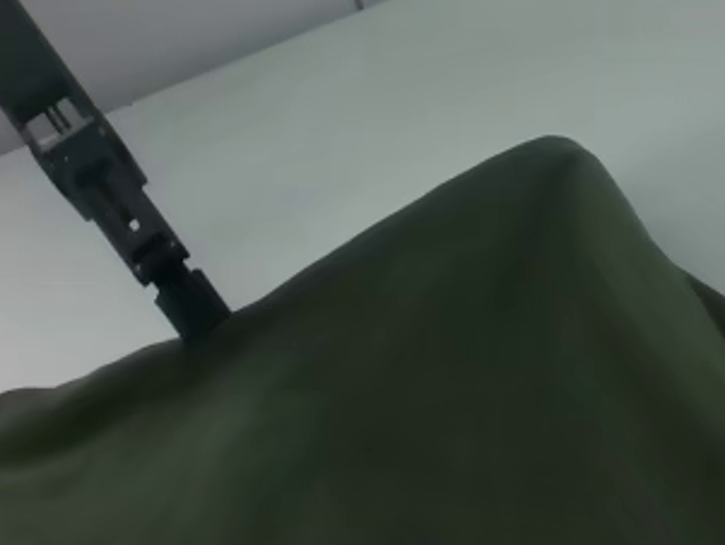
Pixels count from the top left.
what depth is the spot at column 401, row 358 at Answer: I'd say 493 millimetres.
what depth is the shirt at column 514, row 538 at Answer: I'd say 404 millimetres.
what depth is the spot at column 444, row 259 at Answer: I'd say 530 millimetres.
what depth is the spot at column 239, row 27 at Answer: I'd say 862 millimetres.
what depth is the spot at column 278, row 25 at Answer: I'd say 868 millimetres.
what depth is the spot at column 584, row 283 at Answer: I'd say 487 millimetres.
